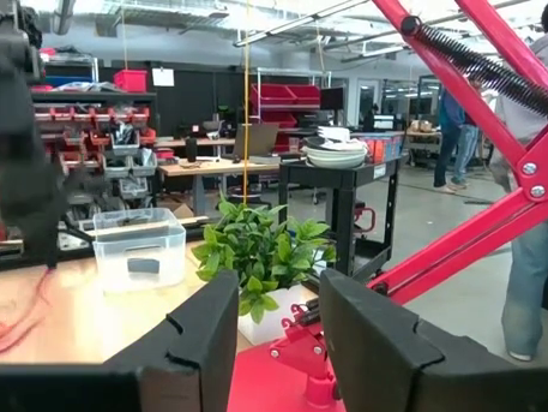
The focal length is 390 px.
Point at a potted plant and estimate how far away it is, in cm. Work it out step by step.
Location: (256, 260)
Endpoints: (205, 227), (303, 293)
Span in pixels = sqrt((303 - 205)^2 + (293 - 227)^2) = 118 px
Actual span: about 12.8 cm
Distance from the camera = focal length * actual span / span in pixels = 390 * 12.8 / 118 = 42.3 cm
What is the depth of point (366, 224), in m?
2.872
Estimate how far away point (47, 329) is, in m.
0.463
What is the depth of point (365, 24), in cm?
491.7
